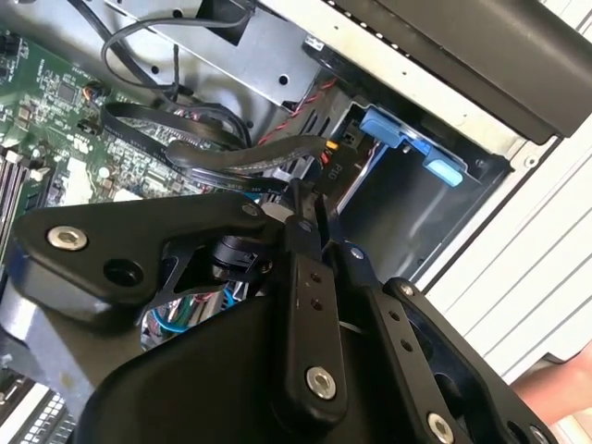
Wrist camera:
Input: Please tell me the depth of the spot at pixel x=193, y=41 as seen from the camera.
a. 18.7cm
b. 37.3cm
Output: a. 18.7cm
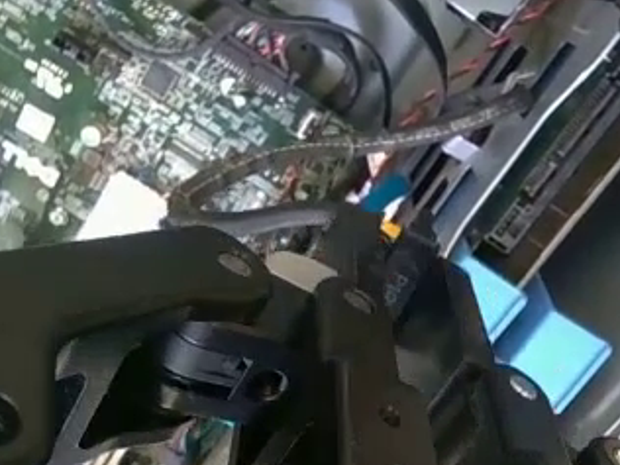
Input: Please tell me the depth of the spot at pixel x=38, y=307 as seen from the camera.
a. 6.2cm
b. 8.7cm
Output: b. 8.7cm
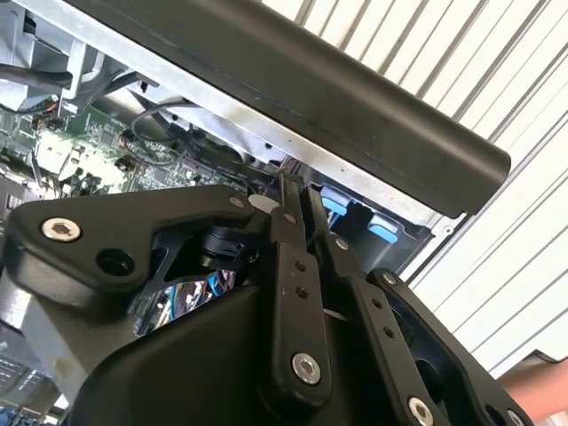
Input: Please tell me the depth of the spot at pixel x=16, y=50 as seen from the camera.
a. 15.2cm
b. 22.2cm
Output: b. 22.2cm
